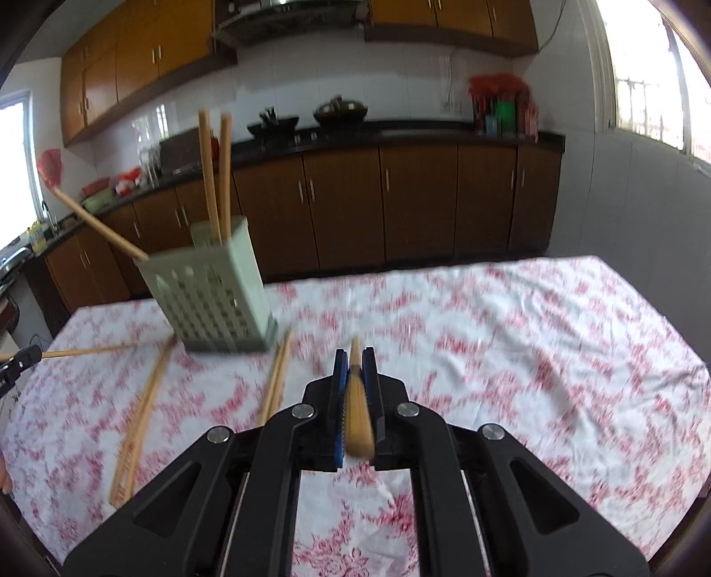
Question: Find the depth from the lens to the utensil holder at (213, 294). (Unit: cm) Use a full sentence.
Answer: The z-distance from the camera to the utensil holder at (213, 294) is 25.3 centimeters.

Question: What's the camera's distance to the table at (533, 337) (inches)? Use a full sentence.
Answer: The table at (533, 337) appears at a camera distance of 10.8 inches.

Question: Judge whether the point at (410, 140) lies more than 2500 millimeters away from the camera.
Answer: no

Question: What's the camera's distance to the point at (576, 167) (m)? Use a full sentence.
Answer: Relative to the camera, the point at (576, 167) sits at a depth of 1.090 meters.

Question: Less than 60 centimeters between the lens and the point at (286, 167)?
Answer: no

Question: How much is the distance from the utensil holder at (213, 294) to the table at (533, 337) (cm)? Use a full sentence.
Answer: The real-world distance between the utensil holder at (213, 294) and the table at (533, 337) is approximately 36.1 centimeters.

